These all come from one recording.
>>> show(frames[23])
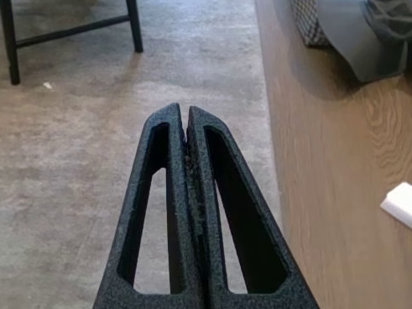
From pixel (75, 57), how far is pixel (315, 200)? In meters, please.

Measured in 3D, the distance from pixel (75, 57) to pixel (315, 200) is 0.83 m.

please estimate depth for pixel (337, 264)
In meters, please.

Pixel (337, 264) sits 1.25 m from the camera.

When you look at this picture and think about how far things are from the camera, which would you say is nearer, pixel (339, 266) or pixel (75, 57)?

Of pixel (339, 266) and pixel (75, 57), nearest the camera position is pixel (339, 266).

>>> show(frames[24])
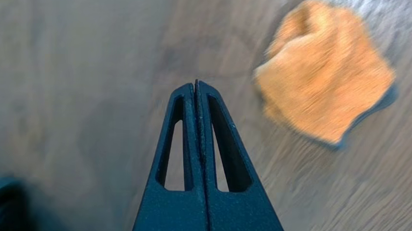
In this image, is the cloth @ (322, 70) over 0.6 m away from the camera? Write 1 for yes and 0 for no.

0

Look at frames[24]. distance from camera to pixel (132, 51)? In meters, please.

In camera coordinates, pixel (132, 51) has a depth of 0.37 m.

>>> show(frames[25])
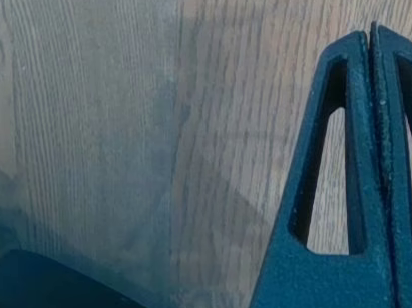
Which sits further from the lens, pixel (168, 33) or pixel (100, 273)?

From the camera's viewpoint, the farther of pixel (100, 273) and pixel (168, 33) is pixel (100, 273).

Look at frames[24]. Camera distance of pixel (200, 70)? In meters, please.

The distance from the camera to pixel (200, 70) is 0.37 m.

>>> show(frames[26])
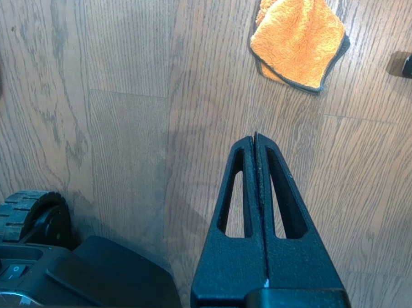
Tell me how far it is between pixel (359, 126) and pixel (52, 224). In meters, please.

The actual distance between pixel (359, 126) and pixel (52, 224) is close to 0.52 m.

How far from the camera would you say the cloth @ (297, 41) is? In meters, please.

The cloth @ (297, 41) is at a depth of 0.39 m.

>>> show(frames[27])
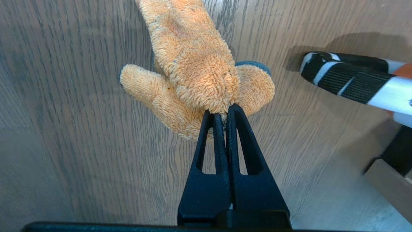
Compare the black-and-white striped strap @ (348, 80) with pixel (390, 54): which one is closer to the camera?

Between the black-and-white striped strap @ (348, 80) and pixel (390, 54), the one that comes first in depth is the black-and-white striped strap @ (348, 80).

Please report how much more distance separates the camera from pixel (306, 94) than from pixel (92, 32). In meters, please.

The additional distance from the camera to pixel (306, 94), beyond pixel (92, 32), is 0.10 m.

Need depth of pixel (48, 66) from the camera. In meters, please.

The image puts pixel (48, 66) at a depth of 0.22 m.

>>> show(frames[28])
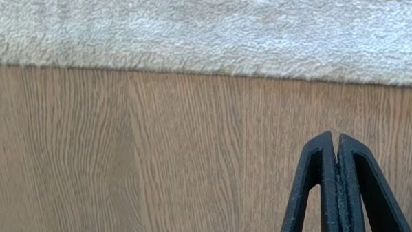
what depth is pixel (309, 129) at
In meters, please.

Looking through the camera, pixel (309, 129) is about 0.50 m away.

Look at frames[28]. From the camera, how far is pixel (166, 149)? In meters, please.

The camera is separated from pixel (166, 149) by 0.54 m.

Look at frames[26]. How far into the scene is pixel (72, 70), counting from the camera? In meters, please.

Pixel (72, 70) appears at a camera distance of 0.47 m.

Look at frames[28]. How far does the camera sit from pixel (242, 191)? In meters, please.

From the lens, pixel (242, 191) is about 0.54 m away.

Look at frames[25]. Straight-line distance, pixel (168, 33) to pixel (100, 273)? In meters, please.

distance from pixel (168, 33) to pixel (100, 273) is roughly 0.23 m

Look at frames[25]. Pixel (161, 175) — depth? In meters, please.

Along the camera's viewing axis, pixel (161, 175) is 0.55 m out.

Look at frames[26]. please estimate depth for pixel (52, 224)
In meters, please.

Along the camera's viewing axis, pixel (52, 224) is 0.50 m out.

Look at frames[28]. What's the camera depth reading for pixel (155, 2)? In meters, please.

The distance between the lens and pixel (155, 2) is 0.48 m.

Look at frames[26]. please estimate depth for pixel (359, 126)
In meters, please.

The estimated depth of pixel (359, 126) from the camera is 0.45 m.

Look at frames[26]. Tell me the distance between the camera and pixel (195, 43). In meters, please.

The image puts pixel (195, 43) at a depth of 0.44 m.

